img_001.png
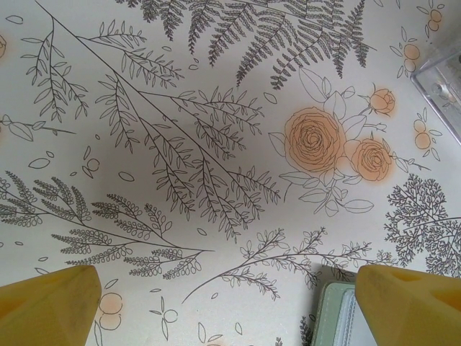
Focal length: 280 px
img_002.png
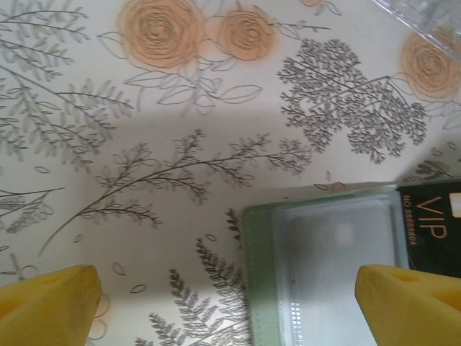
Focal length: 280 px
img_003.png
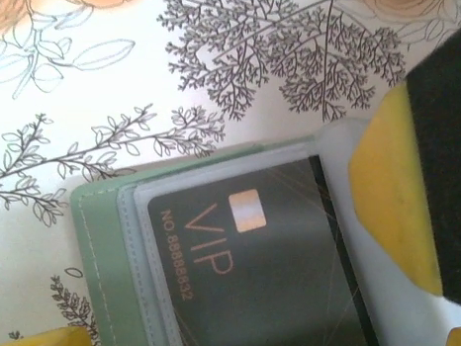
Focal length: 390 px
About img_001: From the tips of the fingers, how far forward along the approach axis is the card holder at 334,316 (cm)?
3.4 cm forward.
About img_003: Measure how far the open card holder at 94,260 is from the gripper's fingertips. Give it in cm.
Estimated at 5.9 cm.
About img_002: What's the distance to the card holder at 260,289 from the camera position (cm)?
Roughly 12.9 cm from the viewpoint.
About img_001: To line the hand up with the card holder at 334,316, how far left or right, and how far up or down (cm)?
The offset is 5.4 cm to the right and 6.6 cm down.
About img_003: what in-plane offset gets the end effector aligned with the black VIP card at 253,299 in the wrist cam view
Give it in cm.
Adjust 0.8 cm to the left and 0.1 cm up.
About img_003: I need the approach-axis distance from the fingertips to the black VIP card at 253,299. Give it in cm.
Around 1.4 cm forward.
